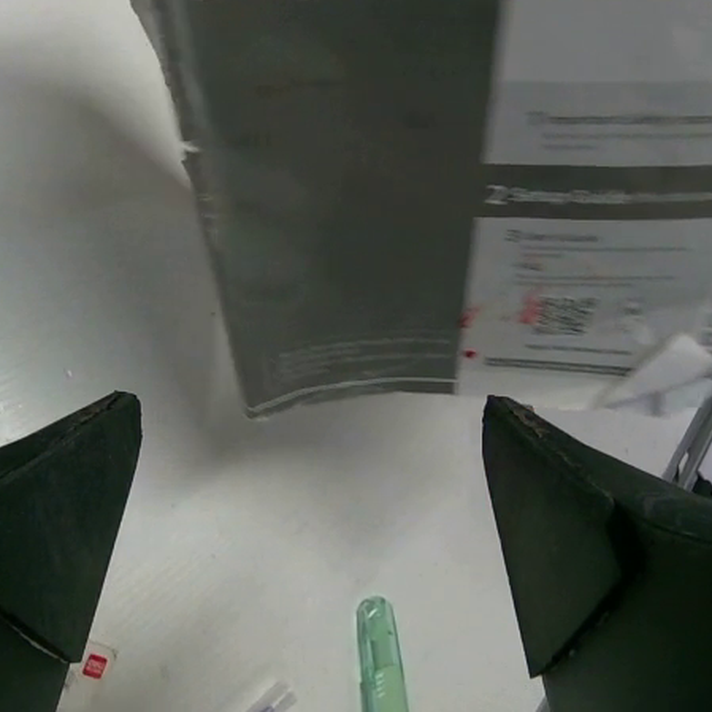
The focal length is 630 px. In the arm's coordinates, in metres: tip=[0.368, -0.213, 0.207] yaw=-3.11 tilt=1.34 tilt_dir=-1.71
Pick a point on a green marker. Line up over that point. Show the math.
Green marker: pixel (382, 684)
Spot straight below the gripper: (85, 503)
Gap right in the picture ≈ 0.173 m
Gap up in the picture ≈ -0.087 m
Picture right, in the arm's axes = (cos(yaw), sin(yaw)) = (cos(-3.11), sin(-3.11)) = (-1.000, -0.032)
Picture up, in the arm's axes = (-sin(yaw), cos(yaw)) = (0.032, -1.000)
Move = gap right * picture right + gap up * picture up = 0.173 * (-1.000, -0.032) + (-0.087) * (0.032, -1.000) = (-0.176, 0.081) m
Target = tip + move = (0.368, -0.213) + (-0.176, 0.081) = (0.192, -0.132) m
Distance to move = sqrt((-0.176)^2 + 0.081^2) = 0.194 m
Already lined up (within 0.02 m)? 0.194 >= 0.02, so no
